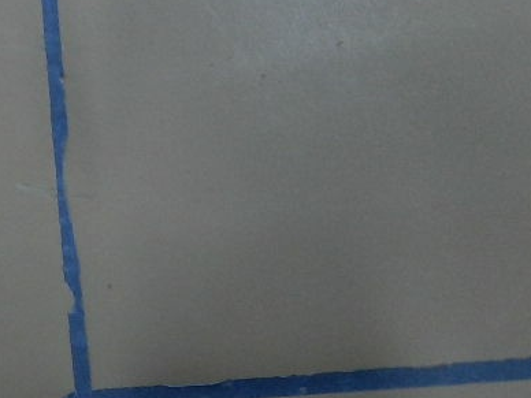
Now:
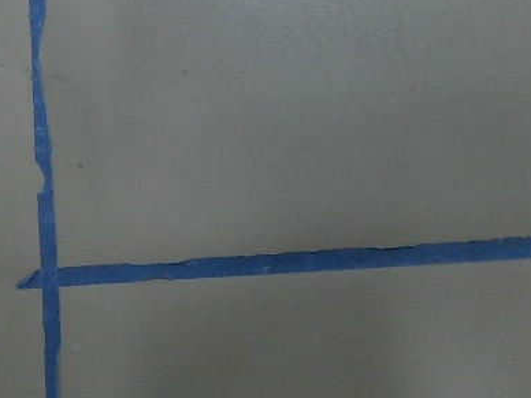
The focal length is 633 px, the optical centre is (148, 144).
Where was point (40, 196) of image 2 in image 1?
[71, 316]
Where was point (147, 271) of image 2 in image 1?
[182, 393]
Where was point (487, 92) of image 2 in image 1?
[514, 208]
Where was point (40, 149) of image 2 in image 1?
[69, 269]
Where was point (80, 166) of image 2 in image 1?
[109, 285]
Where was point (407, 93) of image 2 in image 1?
[433, 209]
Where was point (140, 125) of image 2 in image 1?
[167, 243]
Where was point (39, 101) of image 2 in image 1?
[64, 220]
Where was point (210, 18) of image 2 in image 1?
[232, 135]
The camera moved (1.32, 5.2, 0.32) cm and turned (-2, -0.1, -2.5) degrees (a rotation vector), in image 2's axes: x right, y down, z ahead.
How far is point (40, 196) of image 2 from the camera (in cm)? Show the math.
Same point in image 1: (71, 316)
Lens distortion: small
With the camera's turn undone = (71, 316) rotated by (2, 0.1, 2.5) degrees = (66, 289)
Shift in y = 289 - 196 = 93 px
Pixels from centre = 289 - 144 = 145 px
Depth = (focal length * move down - pixels from centre * move ahead) / shift = (633 * 5.2 - 145 * 0.32) / 93 = (3291.6 - 46.4) / 93 = 3245.2 / 93 = 34.9 cm
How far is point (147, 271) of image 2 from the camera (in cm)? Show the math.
Same point in image 1: (182, 393)
Lens distortion: small
With the camera's turn undone = (182, 393) rotated by (2, 0.1, 2.5) degrees = (172, 369)
Shift in y = 369 - 271 = 98 px
Pixels from centre = 369 - 144 = 225 px
Depth = (focal length * move down - pixels from centre * move ahead) / shift = (633 * 5.2 - 225 * 0.32) / 98 = (3291.6 - 72) / 98 = 3219.6 / 98 = 32.9 cm
